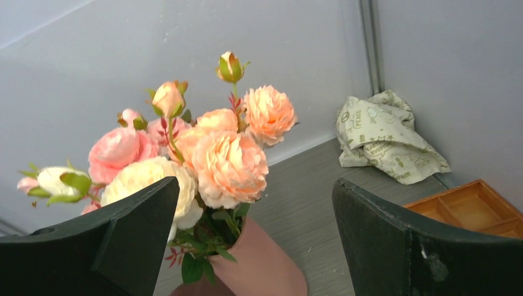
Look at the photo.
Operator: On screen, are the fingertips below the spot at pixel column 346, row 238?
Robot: No.
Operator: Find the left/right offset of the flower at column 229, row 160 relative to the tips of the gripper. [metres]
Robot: From here, 0.021m left.
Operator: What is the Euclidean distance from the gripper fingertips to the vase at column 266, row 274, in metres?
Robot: The vase at column 266, row 274 is 0.313m away.
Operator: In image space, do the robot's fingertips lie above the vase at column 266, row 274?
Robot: Yes.
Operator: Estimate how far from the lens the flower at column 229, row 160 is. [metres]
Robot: About 0.226m from the camera.
